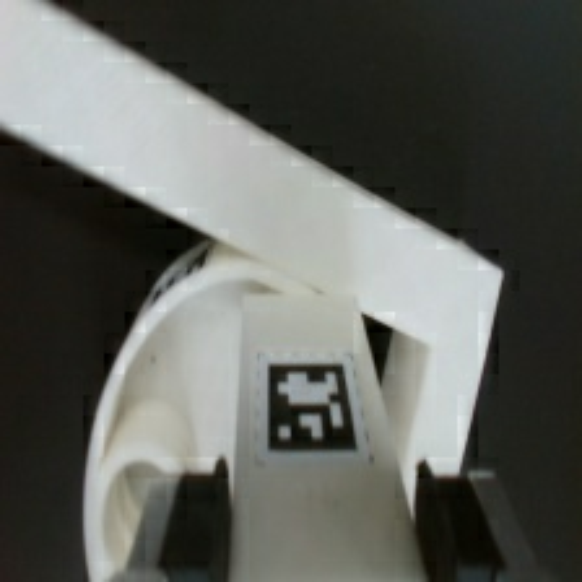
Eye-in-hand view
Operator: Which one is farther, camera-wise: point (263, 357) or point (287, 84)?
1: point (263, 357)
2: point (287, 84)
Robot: 2
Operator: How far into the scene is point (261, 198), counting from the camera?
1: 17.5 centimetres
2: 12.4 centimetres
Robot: 2
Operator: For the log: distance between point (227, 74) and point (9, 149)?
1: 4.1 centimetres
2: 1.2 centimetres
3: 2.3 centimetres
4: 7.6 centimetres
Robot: 4
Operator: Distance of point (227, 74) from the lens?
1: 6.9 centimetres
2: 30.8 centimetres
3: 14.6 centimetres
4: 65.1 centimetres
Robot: 3
